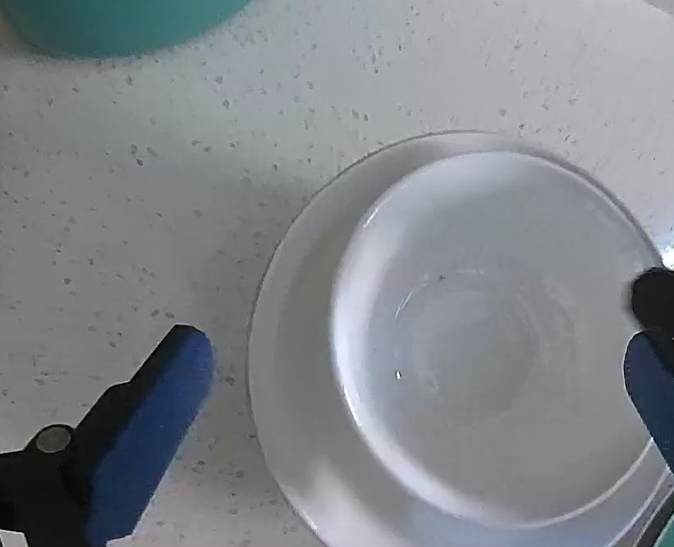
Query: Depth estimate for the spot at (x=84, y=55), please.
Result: It's 226 millimeters away.
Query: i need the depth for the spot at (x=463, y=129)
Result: Looks like 253 millimeters.
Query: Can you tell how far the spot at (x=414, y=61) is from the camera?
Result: Close to 260 millimeters.
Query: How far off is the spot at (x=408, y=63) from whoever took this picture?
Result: Roughly 259 millimeters.
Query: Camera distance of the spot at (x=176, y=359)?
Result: 99 millimeters from the camera.
